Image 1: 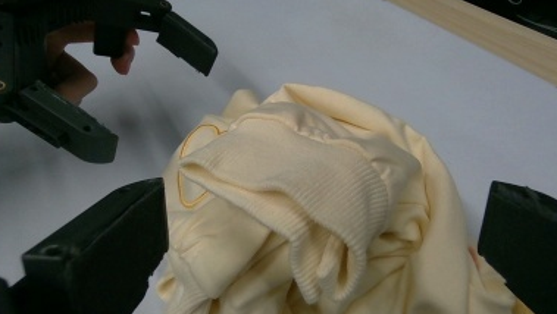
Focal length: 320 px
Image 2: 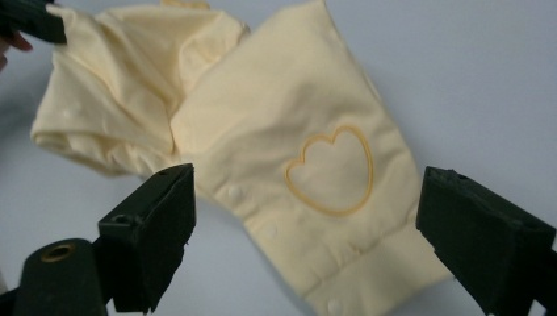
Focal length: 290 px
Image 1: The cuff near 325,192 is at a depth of 4.2 inches.
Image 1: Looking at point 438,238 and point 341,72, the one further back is point 341,72.
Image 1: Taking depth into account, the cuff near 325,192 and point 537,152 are 7.9 inches apart.
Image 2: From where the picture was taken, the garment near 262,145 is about 7.7 inches away.
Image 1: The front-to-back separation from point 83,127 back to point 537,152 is 2.8 inches.
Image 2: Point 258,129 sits 7.6 inches from the camera.
